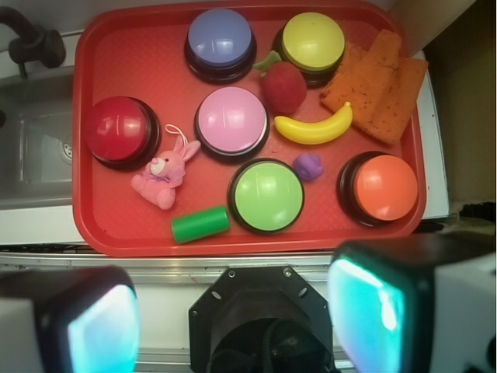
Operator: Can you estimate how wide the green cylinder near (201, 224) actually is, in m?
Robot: 0.028
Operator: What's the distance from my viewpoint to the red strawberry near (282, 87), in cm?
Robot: 27.1
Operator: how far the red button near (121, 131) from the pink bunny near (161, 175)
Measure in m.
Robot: 0.064
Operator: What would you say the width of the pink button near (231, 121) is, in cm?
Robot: 7.9
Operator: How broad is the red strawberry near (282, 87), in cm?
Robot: 5.1
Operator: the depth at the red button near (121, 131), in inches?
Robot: 10.7
